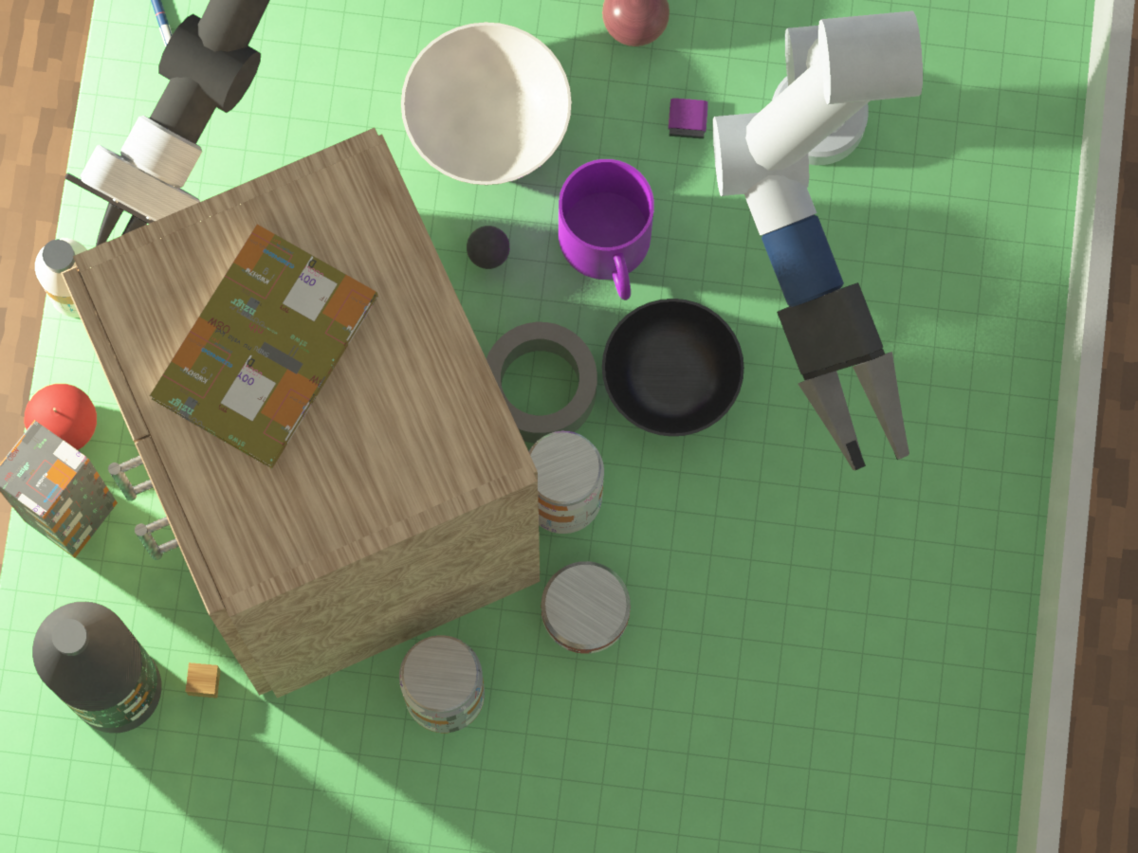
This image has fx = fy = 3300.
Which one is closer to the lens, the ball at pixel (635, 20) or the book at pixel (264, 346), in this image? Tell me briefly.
The book, it seems.
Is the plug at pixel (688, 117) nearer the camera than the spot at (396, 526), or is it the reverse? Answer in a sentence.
The nearer one is the spot at (396, 526).
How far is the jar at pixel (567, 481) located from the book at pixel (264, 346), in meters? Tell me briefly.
Around 0.4 meters, point to point.
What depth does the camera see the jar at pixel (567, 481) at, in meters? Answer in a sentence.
That's 3.1 meters.
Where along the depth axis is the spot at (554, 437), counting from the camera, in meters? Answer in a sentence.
I'd say 3.1 meters.
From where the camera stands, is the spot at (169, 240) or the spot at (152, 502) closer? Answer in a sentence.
The spot at (169, 240) is closer to the camera.
